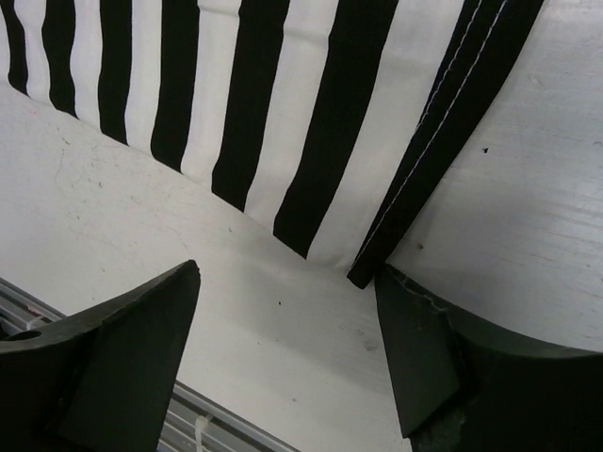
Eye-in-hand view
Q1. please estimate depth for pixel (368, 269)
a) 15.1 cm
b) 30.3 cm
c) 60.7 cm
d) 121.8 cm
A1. a) 15.1 cm

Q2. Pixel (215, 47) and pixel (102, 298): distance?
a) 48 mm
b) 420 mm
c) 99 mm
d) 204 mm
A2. d) 204 mm

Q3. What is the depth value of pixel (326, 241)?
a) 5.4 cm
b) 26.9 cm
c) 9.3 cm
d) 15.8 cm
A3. d) 15.8 cm

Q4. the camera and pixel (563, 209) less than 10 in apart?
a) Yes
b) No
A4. a) Yes

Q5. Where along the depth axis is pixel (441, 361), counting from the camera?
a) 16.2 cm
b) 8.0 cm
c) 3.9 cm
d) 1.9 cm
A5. b) 8.0 cm

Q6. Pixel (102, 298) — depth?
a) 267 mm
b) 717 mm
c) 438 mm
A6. a) 267 mm

